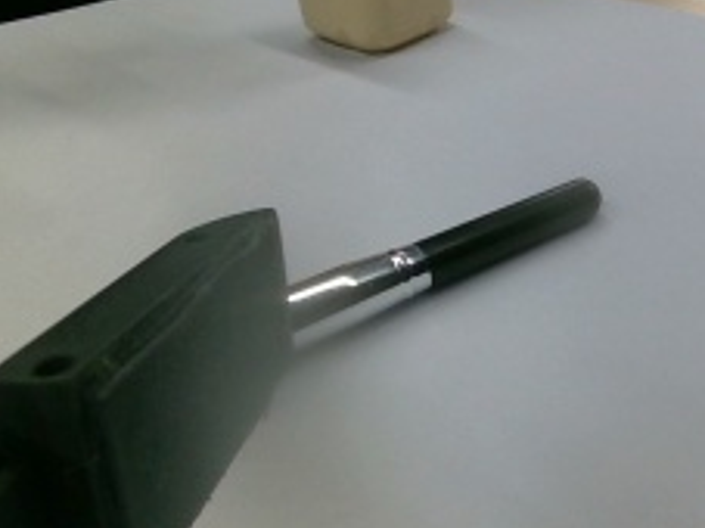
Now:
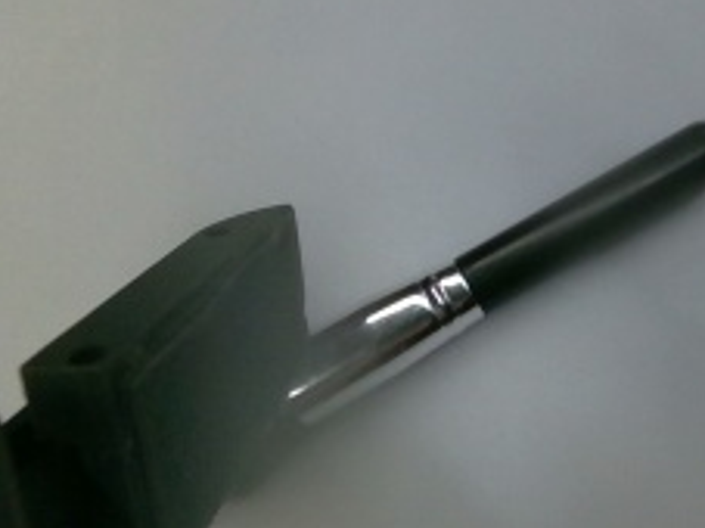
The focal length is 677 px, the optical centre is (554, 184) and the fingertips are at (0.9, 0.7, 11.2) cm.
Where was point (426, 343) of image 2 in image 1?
[387, 294]
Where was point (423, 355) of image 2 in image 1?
[383, 308]
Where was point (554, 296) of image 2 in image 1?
[482, 284]
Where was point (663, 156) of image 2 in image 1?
[555, 190]
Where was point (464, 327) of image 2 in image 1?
[415, 290]
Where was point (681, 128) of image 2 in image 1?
[566, 181]
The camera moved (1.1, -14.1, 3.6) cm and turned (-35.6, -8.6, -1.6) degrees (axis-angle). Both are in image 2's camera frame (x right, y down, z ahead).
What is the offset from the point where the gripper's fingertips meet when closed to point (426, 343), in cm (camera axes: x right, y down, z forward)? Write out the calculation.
Same point in image 1: (387, 294)
Lens distortion: small
With the camera's turn undone = (387, 294) rotated by (35.6, 8.6, 1.6) degrees = (487, -153)
Parallax in y = -153 − 343 = -496 px
Pixels from centre = -153 − 184 = -337 px
Depth = (focal length × move down − pixels from centre × move ahead) / parallax = (677 × (-14.1) − (-337) × 3.6) / (-496) = (-9545.7 − (-1213.2)) / (-496) = -8332.5 / (-496) = 16.8 cm
Right of the camera = (x − centre x) × depth / focal length = (426 − 554) × 16.8 / 677 = -3.2 cm
Down from the camera = (y − centre y) × depth / focal length = (343 − 184) × 16.8 / 677 = 3.9 cm
From the fingertips = (right, down, depth) − fingertips = (-3.2, 3.9, 16.8) − (0.9, 0.7, 11.2) = (-4.1, 3.2, 5.6) cm
Between the fingers? no
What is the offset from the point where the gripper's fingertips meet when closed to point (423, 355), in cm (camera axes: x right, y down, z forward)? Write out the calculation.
Same point in image 1: (383, 308)
Lens distortion: small
With the camera's turn undone = (383, 308) rotated by (35.6, 8.6, 1.6) degrees = (484, -137)
Parallax in y = -137 − 355 = -492 px
Pixels from centre = -137 − 184 = -321 px
Depth = (focal length × move down − pixels from centre × move ahead) / parallax = (677 × (-14.1) − (-321) × 3.6) / (-492) = (-9545.7 − (-1155.6)) / (-492) = -8390.1 / (-492) = 17.1 cm
Right of the camera = (x − centre x) × depth / focal length = (423 − 554) × 17.1 / 677 = -3.3 cm
Down from the camera = (y − centre y) × depth / focal length = (355 − 184) × 17.1 / 677 = 4.3 cm
From the fingertips = (right, down, depth) − fingertips = (-3.3, 4.3, 17.1) − (0.9, 0.7, 11.2) = (-4.2, 3.6, 5.9) cm
Between the fingers? no
